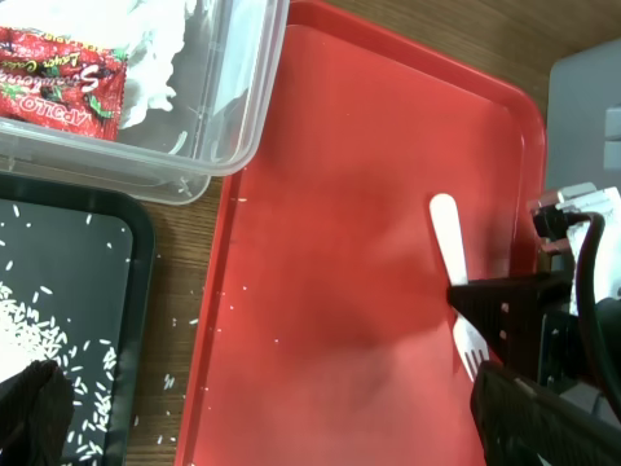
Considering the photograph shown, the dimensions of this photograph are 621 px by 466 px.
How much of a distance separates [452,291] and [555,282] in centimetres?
8.9

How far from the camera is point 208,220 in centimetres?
28.4

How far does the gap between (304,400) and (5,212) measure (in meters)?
0.23

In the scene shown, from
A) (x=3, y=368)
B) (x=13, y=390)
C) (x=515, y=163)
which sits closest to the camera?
(x=13, y=390)

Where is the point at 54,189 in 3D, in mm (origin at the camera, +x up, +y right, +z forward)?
(25, -147, 228)

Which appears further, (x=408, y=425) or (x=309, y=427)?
(x=408, y=425)

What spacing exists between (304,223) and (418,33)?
20.3cm

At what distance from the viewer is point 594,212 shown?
0.864ft

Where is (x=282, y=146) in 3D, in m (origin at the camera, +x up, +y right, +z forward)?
(0.063, -0.021, 0.308)

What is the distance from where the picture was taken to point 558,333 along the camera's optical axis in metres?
0.26

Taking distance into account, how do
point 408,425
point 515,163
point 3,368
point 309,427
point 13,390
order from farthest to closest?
point 515,163 > point 408,425 > point 309,427 > point 3,368 > point 13,390

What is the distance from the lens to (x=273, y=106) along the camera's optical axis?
306 mm

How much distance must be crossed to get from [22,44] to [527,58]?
43.9 cm

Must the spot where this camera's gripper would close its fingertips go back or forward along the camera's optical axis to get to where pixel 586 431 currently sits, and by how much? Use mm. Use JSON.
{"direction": "back", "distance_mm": 29}

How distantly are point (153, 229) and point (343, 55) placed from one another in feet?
0.67

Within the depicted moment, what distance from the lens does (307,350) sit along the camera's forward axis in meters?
0.31

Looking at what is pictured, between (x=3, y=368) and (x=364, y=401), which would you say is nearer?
(x=3, y=368)

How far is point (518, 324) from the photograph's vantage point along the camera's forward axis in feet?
0.90

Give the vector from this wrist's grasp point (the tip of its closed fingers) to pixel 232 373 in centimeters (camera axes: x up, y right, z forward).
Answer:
(-6.2, -4.4, 18.8)

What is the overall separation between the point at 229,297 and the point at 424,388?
185 mm

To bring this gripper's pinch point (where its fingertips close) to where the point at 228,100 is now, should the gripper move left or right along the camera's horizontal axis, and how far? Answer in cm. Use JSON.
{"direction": "left", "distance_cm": 3.7}

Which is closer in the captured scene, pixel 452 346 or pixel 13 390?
pixel 13 390

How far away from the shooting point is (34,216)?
0.766 ft

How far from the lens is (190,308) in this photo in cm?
27.6

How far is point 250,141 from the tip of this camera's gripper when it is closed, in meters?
0.12

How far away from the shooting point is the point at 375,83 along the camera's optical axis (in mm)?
348

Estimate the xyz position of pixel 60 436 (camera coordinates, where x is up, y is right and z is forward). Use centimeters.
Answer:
(-4.5, -5.5, 8.6)
